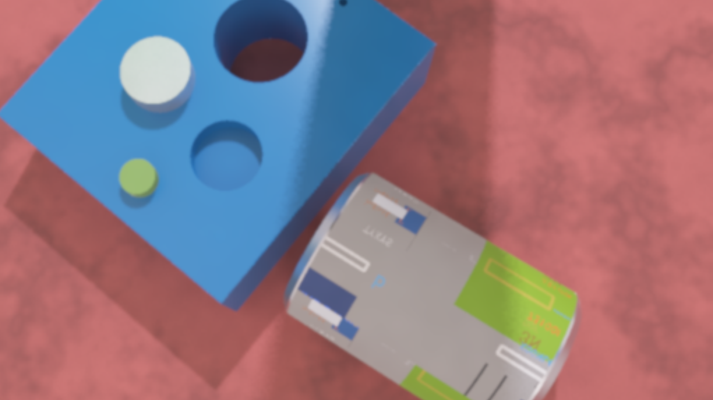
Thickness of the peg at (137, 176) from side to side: 1.6 centimetres
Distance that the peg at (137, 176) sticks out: 0.8 centimetres
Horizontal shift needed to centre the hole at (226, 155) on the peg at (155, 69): 4.7 centimetres
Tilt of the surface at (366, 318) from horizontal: 37 deg
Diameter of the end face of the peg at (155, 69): 3.1 centimetres
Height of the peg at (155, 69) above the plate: 1.3 centimetres
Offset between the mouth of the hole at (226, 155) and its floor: 1.1 centimetres
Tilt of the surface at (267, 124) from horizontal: 0 deg
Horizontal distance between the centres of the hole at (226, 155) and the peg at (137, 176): 4.0 centimetres
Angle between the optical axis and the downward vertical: 12 deg
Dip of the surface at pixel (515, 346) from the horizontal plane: 2 deg
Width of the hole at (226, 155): 3.3 centimetres
